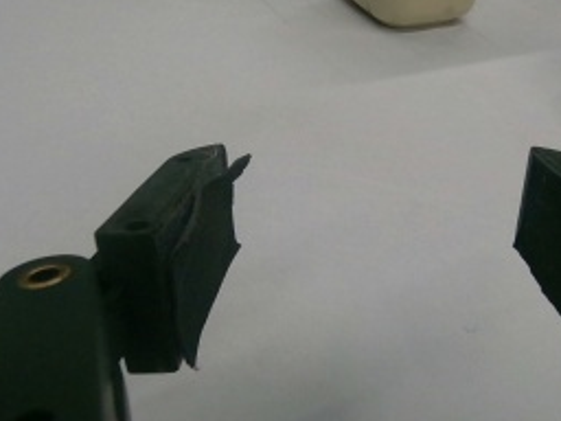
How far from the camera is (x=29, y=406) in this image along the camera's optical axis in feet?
0.183

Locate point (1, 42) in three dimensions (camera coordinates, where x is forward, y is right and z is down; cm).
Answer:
(27.2, -14.4, -8.8)

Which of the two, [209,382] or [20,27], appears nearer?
[209,382]

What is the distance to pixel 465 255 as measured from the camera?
17.0 cm

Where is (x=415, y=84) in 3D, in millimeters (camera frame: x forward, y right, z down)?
(260, 76, -71)

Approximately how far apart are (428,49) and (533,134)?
0.098 metres

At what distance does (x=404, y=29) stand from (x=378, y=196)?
17.4 cm

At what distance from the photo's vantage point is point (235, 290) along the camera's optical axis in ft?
0.522

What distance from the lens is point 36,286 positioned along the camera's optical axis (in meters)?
0.076

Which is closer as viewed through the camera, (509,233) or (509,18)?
(509,233)

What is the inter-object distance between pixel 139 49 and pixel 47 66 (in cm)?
4.6

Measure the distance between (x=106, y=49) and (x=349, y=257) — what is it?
188mm

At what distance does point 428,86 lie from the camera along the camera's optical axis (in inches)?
10.19

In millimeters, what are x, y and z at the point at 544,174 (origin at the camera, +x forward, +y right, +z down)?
(92, 55, -8)

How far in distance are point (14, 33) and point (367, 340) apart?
0.840ft

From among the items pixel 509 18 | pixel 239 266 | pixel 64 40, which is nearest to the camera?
pixel 239 266

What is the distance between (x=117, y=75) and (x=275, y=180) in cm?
11.1

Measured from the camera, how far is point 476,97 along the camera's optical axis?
253 mm

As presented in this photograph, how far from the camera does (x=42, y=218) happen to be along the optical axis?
18.1cm

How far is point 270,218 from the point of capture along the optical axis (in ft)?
0.599

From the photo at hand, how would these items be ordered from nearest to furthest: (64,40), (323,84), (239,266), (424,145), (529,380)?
1. (529,380)
2. (239,266)
3. (424,145)
4. (323,84)
5. (64,40)

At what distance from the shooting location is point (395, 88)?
0.256 m
